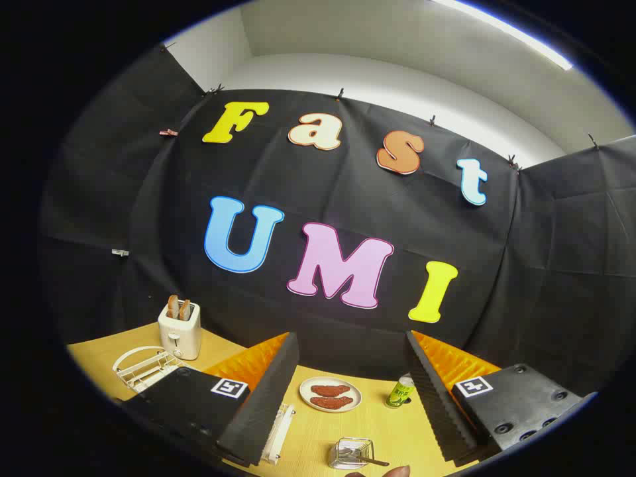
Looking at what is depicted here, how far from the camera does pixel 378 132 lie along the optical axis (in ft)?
2.72

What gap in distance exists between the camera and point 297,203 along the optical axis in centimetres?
82.9

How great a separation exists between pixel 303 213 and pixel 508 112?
1.64 metres

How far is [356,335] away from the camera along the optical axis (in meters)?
0.77

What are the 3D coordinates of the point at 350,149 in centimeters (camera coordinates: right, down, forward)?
(12.0, -42.8, 83.0)

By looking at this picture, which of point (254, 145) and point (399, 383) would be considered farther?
point (254, 145)

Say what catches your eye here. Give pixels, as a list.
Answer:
- spoon [381,463]
- wooden table [323,430]

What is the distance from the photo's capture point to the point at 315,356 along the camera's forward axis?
763 mm

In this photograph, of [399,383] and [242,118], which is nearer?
[399,383]

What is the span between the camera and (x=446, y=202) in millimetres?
795

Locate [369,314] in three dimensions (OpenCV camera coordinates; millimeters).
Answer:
(191, 337, 775)

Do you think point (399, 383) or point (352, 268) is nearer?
point (399, 383)

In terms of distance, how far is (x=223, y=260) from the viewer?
0.83m

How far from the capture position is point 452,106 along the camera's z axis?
84.8 cm

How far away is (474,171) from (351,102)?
707 mm

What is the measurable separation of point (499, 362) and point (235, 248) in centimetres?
128.2

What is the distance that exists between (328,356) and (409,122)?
1.26m

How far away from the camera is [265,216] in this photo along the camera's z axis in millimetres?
831
